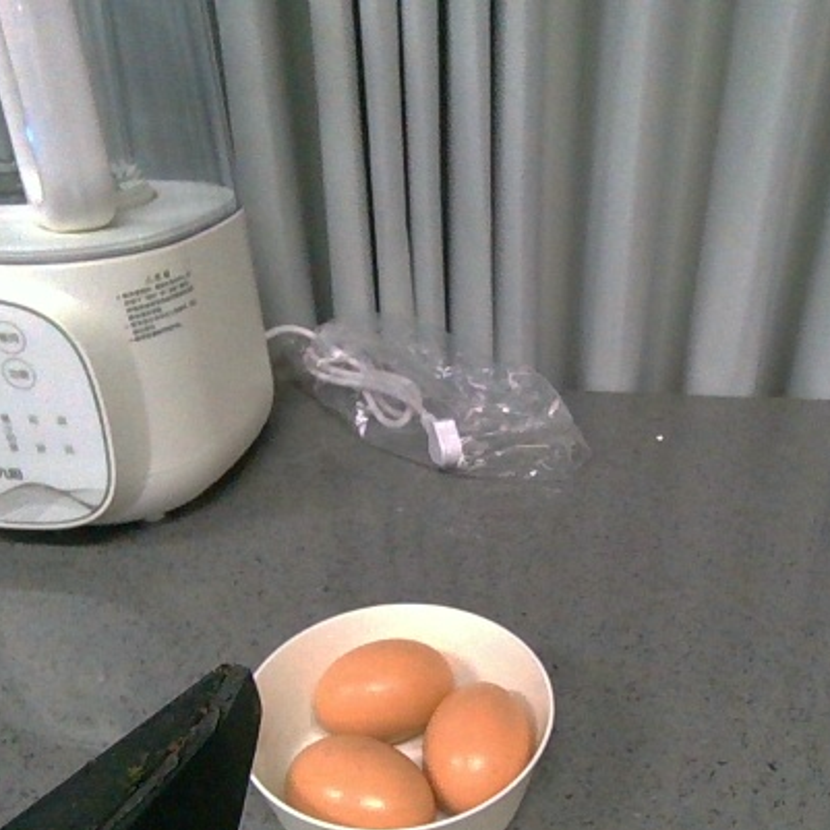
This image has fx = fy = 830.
What would you say the width of the smooth orange-brown egg located at (350, 781) is, in cm?

3.1 centimeters

I'm wondering how far the smooth orange-brown egg located at (350, 781) is from the white blender located at (61, 361). I need it in cm.

26.2 centimeters

How long is the smooth orange-brown egg located at (350, 781) please, in cm?

5.3 centimeters

